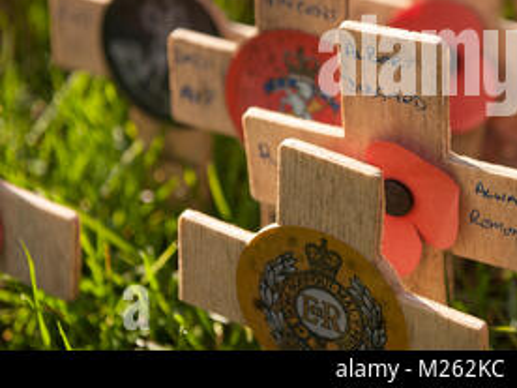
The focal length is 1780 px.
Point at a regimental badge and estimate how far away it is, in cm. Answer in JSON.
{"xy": [315, 295], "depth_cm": 35.3}
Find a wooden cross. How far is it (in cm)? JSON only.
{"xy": [420, 130], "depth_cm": 35.2}
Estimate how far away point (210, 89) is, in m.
0.421
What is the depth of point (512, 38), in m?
0.430
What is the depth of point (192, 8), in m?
0.436
